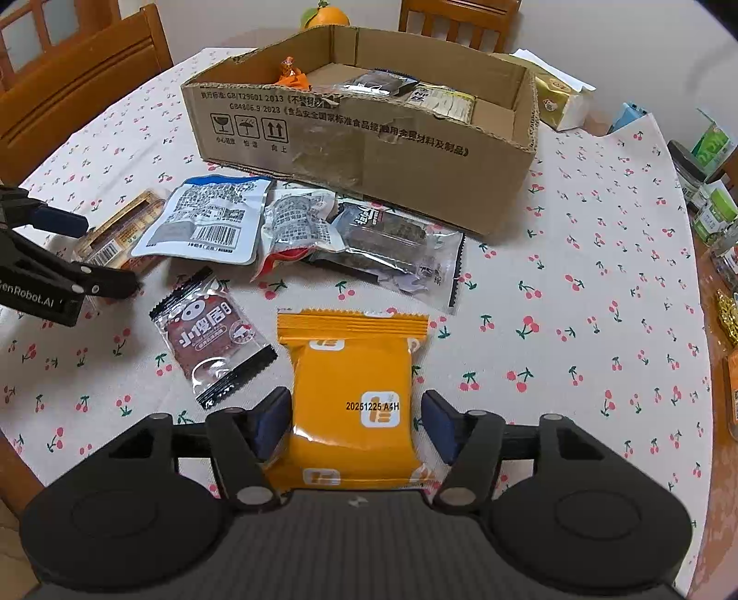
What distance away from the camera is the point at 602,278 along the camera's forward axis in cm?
21.7

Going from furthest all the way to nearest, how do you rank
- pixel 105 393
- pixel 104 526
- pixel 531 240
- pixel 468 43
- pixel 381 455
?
pixel 468 43, pixel 531 240, pixel 105 393, pixel 381 455, pixel 104 526

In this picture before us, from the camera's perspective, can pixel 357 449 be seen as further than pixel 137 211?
No

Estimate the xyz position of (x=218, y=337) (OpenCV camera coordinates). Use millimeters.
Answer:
(-73, 11, 171)

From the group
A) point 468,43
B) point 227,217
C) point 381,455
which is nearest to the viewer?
point 381,455

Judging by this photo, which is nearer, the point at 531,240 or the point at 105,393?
the point at 105,393

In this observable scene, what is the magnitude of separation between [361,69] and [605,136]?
1.161 ft

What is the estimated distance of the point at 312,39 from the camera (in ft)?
0.975

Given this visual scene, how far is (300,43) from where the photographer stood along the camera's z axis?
0.932 feet

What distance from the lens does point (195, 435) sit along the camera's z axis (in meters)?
0.081

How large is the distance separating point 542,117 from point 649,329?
29.7 cm

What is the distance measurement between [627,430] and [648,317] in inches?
4.11

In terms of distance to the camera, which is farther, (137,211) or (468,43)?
(468,43)

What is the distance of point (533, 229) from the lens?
23.4 cm

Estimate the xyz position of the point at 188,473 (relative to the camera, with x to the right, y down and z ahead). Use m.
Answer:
(-0.080, 0.075, 0.137)

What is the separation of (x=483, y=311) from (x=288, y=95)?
17.8 cm

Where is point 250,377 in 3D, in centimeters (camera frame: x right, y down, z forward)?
(-5.4, 3.1, 16.6)

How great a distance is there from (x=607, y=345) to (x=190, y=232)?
0.896ft

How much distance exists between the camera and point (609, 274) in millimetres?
219

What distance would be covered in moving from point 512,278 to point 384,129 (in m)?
0.123

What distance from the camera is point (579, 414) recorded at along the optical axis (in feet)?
0.537

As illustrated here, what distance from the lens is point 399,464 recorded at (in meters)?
0.114

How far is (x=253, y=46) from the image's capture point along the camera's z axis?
1.437 feet
